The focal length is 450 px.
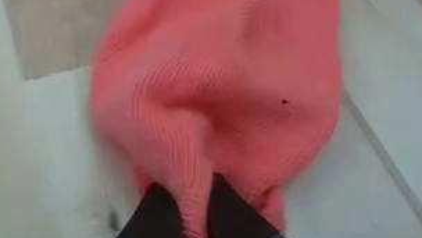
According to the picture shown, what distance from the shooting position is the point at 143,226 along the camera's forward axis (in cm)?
7.8

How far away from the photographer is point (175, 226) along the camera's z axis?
0.264 ft

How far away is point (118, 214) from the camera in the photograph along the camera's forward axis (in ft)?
0.314

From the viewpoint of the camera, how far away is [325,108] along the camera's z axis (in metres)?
0.116

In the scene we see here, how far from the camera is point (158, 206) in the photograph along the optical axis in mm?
87

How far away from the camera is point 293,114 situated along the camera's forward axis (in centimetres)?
11.5

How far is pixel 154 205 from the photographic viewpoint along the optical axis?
0.091 m
